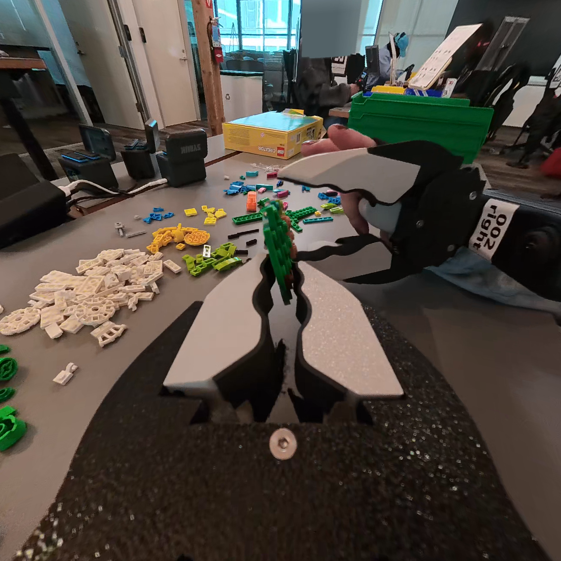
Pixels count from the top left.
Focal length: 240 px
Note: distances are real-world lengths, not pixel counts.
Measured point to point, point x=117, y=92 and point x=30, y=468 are 5.24 m apart.
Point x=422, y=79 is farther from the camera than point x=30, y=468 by 1.81 m.
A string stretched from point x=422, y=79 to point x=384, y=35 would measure 4.76 m.
